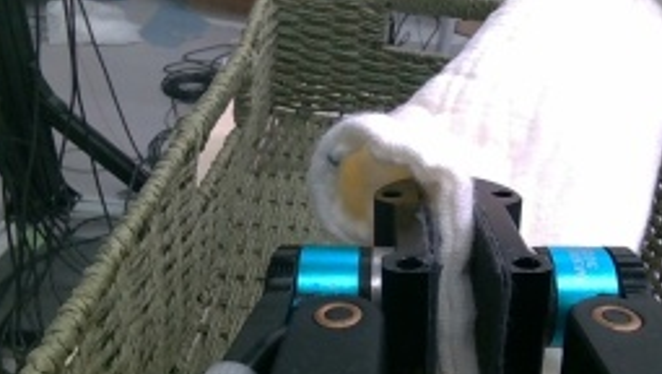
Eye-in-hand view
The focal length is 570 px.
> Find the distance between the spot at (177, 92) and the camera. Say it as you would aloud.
Seventy-six inches
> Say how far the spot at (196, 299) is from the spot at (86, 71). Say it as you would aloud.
Seventy-eight inches
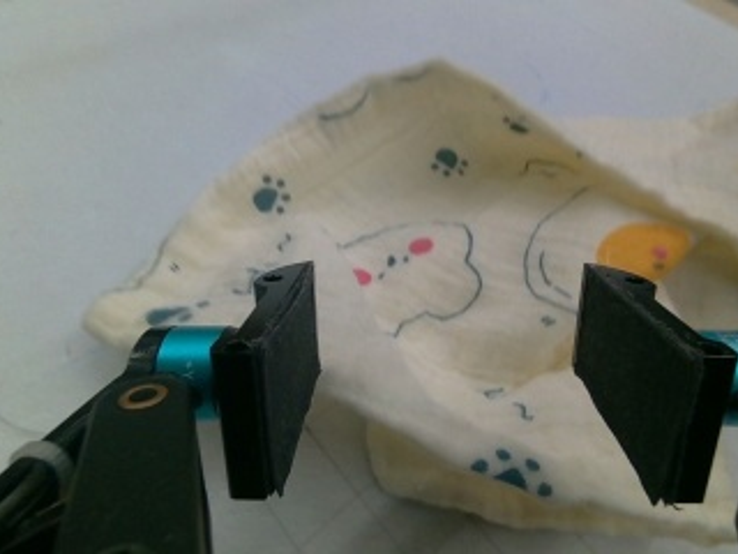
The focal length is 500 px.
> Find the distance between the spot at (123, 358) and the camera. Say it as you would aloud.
Six inches
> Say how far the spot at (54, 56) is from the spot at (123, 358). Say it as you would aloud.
Seven inches
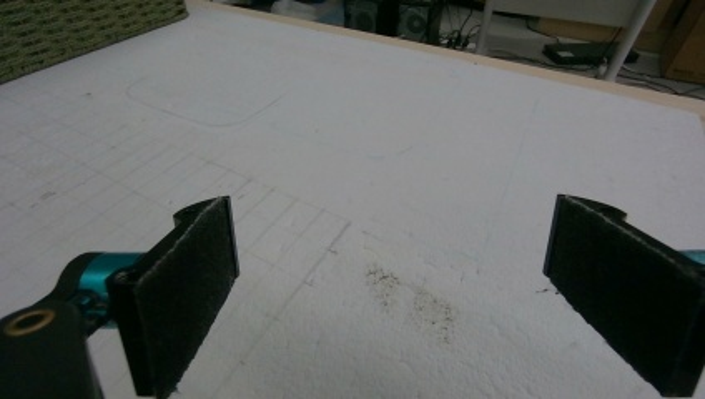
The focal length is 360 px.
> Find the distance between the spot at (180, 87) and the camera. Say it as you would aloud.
Fourteen inches
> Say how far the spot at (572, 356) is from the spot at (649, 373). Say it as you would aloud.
Four inches
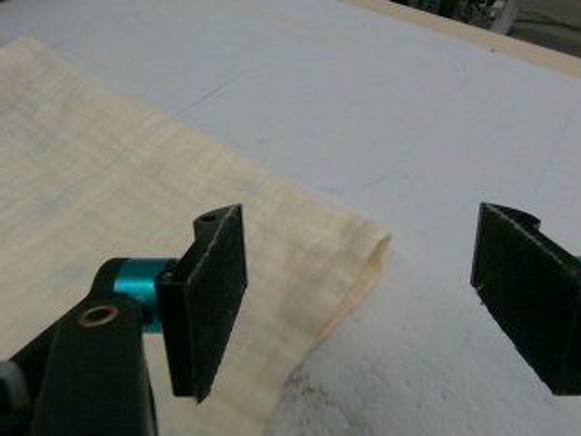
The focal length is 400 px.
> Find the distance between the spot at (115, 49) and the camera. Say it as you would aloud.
Twelve inches
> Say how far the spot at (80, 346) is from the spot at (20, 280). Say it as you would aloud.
Six inches
